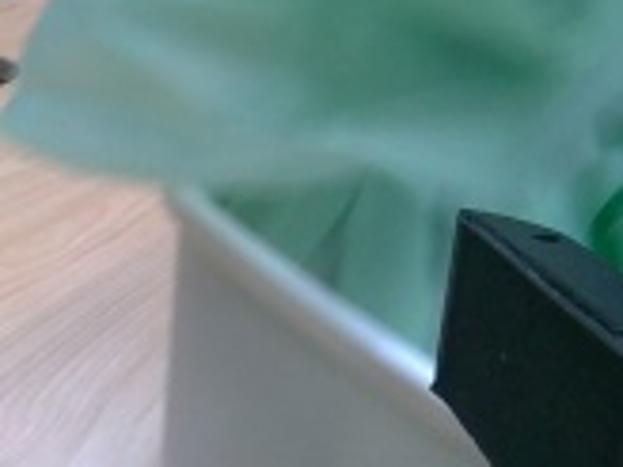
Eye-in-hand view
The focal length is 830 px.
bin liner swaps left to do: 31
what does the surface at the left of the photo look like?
It's a light brown surface with a wood grain.
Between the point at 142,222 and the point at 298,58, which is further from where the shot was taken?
point at 142,222
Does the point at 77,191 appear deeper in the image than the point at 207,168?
Yes
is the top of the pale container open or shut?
open
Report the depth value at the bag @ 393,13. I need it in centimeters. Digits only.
16.0
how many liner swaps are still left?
31 swaps
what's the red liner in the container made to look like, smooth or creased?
The liner isn't red, it's green, and it looks creased.
